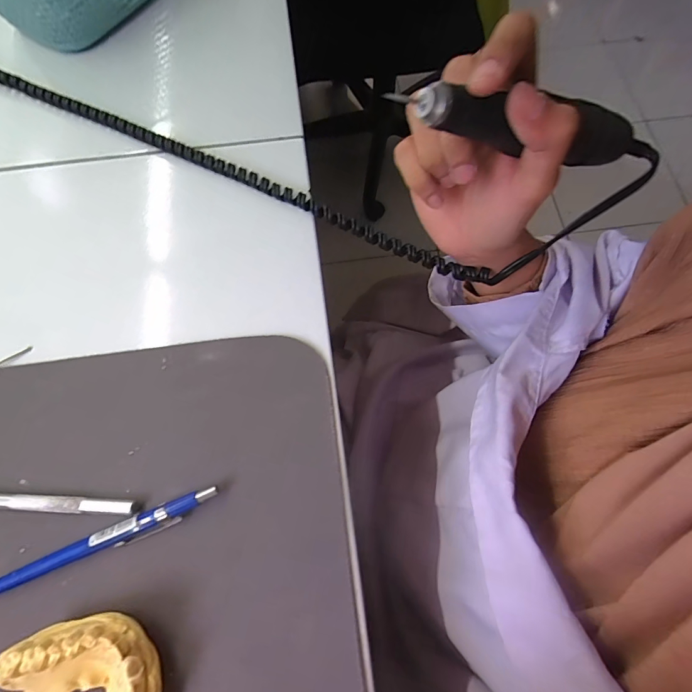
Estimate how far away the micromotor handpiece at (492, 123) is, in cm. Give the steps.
Opposite edges: (385, 98), (647, 144)
Real size ≈ 13.1 cm
Apparent size = √((647 − 385)² + (144 − 98)²) = 266 px
Focal length ≈ 380 px
Depth = focal length × real size / apparent size = 380 × 13.1 / 266 = 18.7 cm
